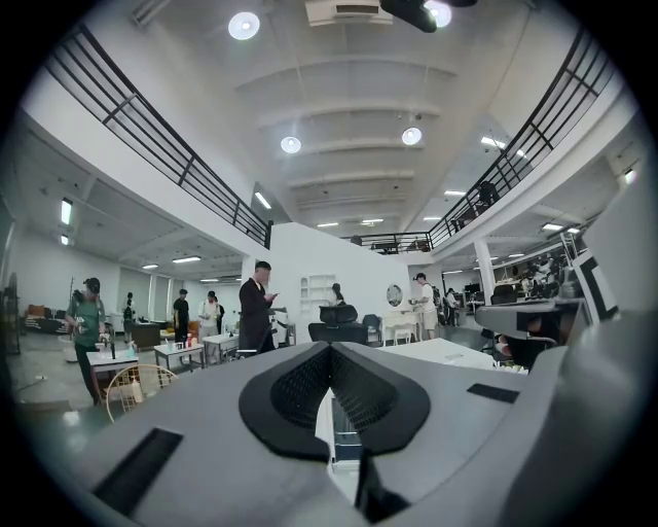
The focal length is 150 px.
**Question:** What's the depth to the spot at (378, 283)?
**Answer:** about 4.00 metres

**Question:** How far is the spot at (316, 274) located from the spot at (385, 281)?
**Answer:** about 1.87 metres

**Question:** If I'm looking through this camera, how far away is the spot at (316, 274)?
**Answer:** about 4.12 metres

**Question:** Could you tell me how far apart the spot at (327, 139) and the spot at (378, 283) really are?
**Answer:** about 4.91 metres

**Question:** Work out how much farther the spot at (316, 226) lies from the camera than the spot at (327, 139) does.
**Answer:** about 4.42 metres

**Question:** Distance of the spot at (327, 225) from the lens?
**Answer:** about 8.84 metres

